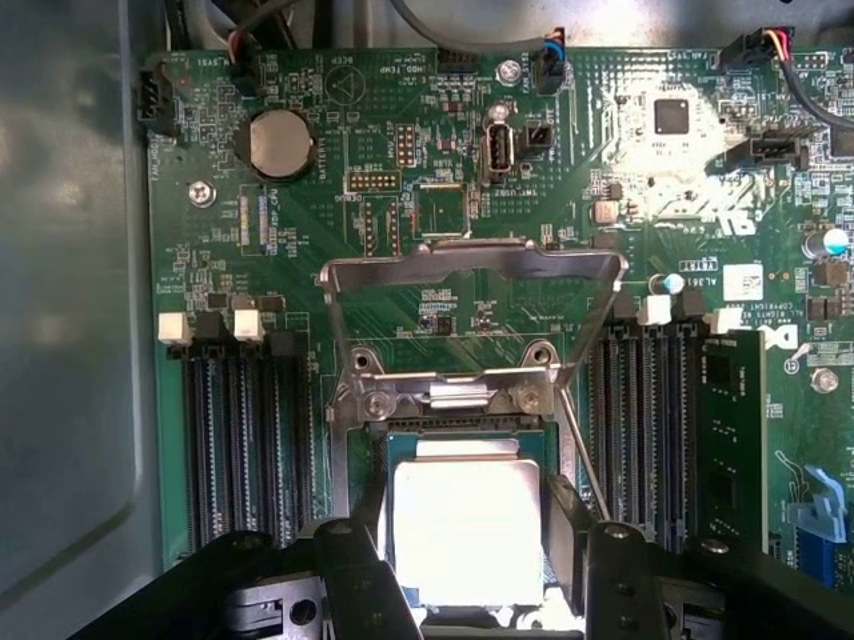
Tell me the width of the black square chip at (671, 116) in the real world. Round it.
1 centimetre
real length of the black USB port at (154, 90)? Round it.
2 centimetres
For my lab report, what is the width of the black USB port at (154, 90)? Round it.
1 centimetre
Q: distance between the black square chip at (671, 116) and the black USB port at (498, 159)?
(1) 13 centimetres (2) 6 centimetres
(2) 6 centimetres
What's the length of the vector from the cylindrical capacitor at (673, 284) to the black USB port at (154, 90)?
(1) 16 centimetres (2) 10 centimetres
(1) 16 centimetres
